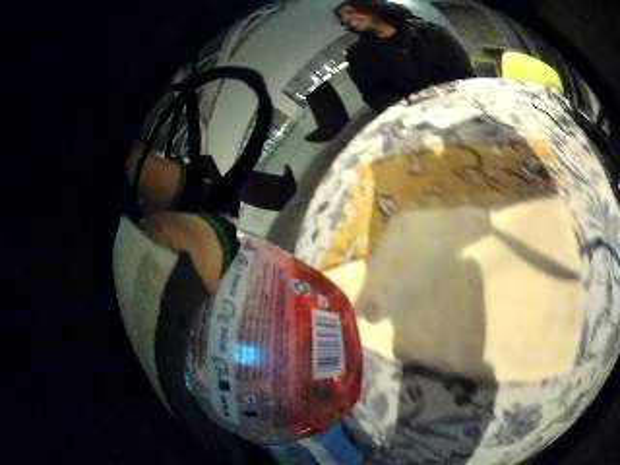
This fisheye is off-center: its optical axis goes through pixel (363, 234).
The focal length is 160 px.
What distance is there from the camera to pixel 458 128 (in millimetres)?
197

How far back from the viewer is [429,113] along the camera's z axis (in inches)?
10.20

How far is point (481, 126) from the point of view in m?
0.168

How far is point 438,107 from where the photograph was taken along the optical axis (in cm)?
24.7

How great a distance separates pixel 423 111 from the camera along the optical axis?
0.903 feet
